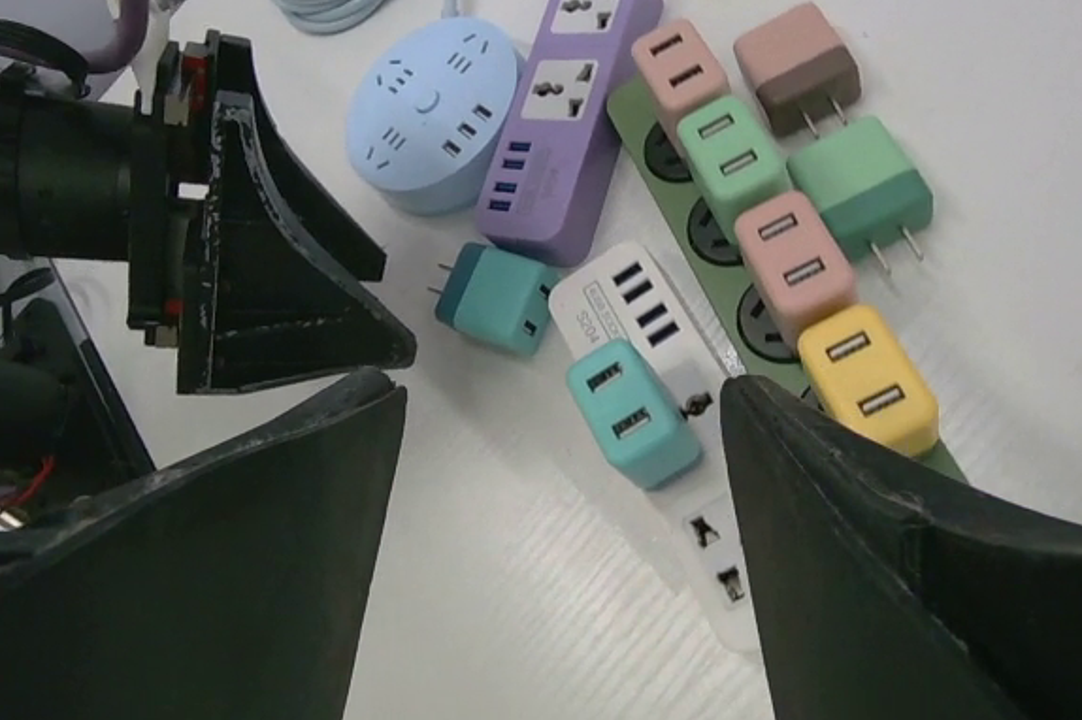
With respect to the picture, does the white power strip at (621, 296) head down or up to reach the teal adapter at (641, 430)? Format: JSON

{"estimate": "down"}

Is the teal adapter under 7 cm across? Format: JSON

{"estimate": true}

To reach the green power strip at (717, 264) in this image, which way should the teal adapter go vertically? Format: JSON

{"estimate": "up"}

